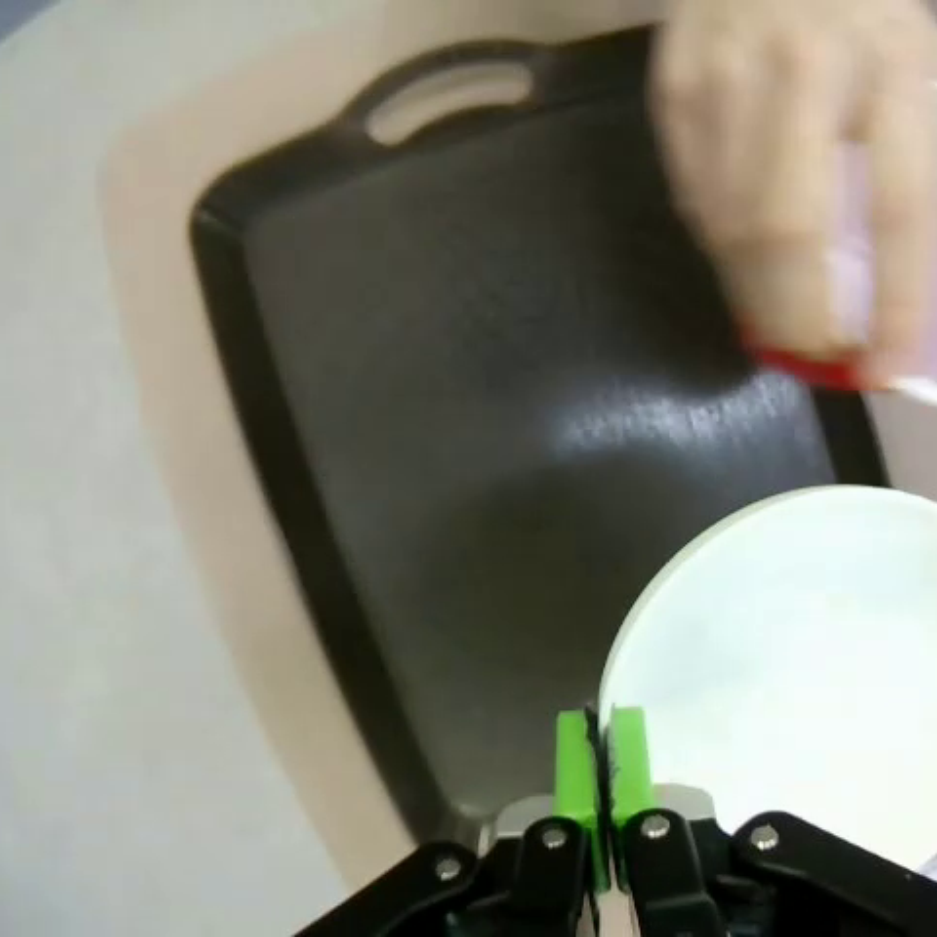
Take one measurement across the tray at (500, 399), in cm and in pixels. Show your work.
Physical span ≈ 23.7 cm
Edge pixels: (285, 537), (715, 289)
Span in pixels = √((715 - 285)² + (537 - 289)²) = 496 px
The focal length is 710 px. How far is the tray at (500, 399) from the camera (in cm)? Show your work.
Distance = focal length · physical span / span in pixels = 710 · 23.7 / 496 = 33.9 cm
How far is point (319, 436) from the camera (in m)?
0.33
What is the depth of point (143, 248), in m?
0.32
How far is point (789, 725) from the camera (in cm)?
15.8
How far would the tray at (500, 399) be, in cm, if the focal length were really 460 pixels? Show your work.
Distance = focal length · physical span / span in pixels = 460 · 23.7 / 496 = 22.0 cm
